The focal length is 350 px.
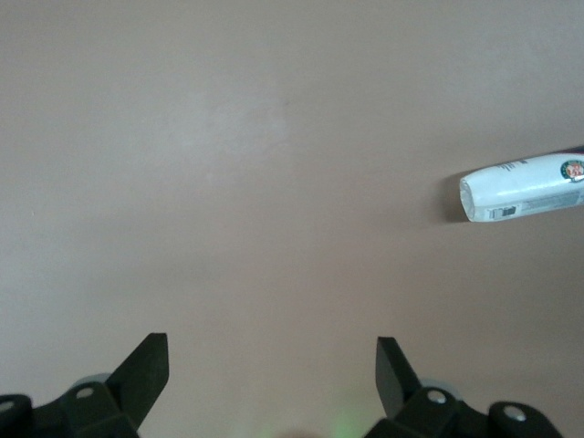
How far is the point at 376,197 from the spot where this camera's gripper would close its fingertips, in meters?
0.414

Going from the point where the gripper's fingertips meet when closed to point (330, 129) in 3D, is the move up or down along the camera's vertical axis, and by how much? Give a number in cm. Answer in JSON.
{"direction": "up", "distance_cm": 20.2}

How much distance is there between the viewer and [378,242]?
1.835ft

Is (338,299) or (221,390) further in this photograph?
(221,390)

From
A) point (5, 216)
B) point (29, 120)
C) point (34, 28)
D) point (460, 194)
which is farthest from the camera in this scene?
point (5, 216)

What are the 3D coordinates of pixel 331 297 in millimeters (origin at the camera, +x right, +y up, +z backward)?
(62, -125, -595)

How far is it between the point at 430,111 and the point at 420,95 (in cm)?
2.7

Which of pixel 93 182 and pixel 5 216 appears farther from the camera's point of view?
pixel 5 216

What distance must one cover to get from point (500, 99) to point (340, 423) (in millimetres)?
606

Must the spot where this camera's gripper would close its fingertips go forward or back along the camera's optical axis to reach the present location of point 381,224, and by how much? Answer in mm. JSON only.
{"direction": "forward", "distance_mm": 387}

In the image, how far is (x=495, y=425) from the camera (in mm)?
92

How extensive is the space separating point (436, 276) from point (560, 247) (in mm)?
180

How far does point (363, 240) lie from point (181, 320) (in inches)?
14.46

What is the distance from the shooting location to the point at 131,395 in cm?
12.0

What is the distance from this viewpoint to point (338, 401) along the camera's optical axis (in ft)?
2.122

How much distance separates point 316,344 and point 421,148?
371 millimetres

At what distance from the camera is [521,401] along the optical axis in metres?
0.590

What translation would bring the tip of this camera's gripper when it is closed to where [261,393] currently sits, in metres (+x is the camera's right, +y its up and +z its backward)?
(-0.053, -0.262, -0.505)

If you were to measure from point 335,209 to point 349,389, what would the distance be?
0.333 metres

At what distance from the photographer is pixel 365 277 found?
57.7cm

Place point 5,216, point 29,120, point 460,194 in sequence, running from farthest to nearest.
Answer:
point 5,216, point 29,120, point 460,194

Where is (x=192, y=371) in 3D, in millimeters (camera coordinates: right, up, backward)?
(-199, -289, -682)

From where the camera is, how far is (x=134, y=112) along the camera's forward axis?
567 mm

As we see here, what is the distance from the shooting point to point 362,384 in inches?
24.78

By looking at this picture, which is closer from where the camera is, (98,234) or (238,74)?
(238,74)

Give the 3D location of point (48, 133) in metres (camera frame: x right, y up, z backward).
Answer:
(-0.422, 0.153, -0.600)

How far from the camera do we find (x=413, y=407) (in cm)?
9.9
